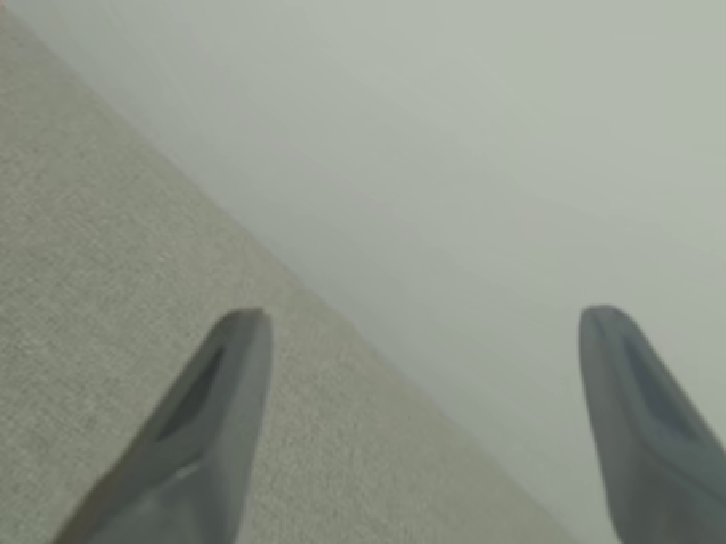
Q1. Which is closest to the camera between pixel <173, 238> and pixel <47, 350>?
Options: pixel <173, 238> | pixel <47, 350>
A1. pixel <47, 350>

